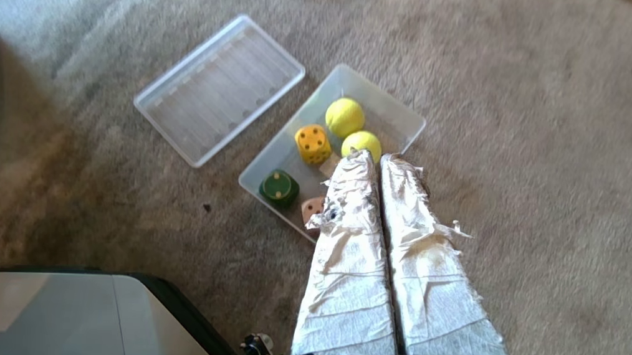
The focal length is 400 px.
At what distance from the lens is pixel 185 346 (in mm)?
409

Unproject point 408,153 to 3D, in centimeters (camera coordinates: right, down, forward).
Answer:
(16.4, -4.2, 70.2)

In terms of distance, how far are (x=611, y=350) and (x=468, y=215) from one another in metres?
0.313

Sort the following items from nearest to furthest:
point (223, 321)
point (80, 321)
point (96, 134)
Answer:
point (80, 321), point (223, 321), point (96, 134)

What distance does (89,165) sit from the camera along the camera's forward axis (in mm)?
743

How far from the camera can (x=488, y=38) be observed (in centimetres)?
77.4

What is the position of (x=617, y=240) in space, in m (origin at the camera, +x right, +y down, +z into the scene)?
(0.525, 0.109, 0.655)

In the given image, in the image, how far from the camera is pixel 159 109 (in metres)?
0.763

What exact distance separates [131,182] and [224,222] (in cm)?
18.5

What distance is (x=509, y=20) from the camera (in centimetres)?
78.4

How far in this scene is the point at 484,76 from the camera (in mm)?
750

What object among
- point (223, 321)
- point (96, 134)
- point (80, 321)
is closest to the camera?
point (80, 321)

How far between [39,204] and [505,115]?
0.854 meters

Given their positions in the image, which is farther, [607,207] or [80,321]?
[607,207]

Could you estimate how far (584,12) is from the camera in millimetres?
782

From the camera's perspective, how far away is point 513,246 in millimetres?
659

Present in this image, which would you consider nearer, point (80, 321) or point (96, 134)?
point (80, 321)

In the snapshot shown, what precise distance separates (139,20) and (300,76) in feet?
1.155

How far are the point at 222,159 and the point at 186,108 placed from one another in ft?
0.410

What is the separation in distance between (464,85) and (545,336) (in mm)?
463

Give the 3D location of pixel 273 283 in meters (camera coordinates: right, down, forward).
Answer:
(-0.071, 0.177, 0.664)

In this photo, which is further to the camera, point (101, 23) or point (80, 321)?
point (101, 23)

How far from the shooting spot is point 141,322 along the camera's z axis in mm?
414
